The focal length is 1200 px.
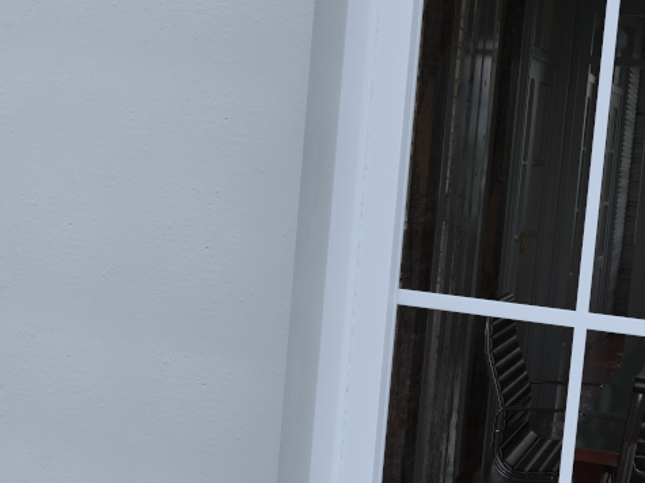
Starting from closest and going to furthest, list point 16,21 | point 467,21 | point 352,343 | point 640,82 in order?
point 352,343, point 16,21, point 467,21, point 640,82

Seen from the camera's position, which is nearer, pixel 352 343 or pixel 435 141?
pixel 352 343

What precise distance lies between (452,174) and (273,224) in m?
3.19

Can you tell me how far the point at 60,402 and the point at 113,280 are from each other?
9.3 inches

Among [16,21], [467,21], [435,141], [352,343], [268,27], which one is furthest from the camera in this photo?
[467,21]

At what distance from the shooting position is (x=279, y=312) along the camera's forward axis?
1923 mm

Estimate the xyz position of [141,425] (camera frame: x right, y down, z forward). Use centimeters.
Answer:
(-30, 31, 202)

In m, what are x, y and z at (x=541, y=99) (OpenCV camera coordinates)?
(1.24, -0.81, 6.75)

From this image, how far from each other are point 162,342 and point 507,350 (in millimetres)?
2858

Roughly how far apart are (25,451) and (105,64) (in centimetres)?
68

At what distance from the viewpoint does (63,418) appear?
6.82 feet

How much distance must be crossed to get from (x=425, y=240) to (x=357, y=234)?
2.87 m

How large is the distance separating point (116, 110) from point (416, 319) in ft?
8.91

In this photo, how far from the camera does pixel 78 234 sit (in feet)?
6.71

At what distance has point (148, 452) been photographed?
2024 mm

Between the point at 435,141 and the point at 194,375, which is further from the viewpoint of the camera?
the point at 435,141

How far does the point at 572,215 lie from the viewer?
283 inches

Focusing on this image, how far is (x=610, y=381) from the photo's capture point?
4.65 metres

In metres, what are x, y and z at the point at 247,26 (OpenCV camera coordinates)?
(-0.12, -0.34, 1.91)

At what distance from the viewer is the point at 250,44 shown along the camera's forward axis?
1.91 meters

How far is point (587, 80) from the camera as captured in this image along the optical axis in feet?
23.3

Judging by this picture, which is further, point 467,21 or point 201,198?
point 467,21

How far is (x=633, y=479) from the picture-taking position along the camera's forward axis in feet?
11.0
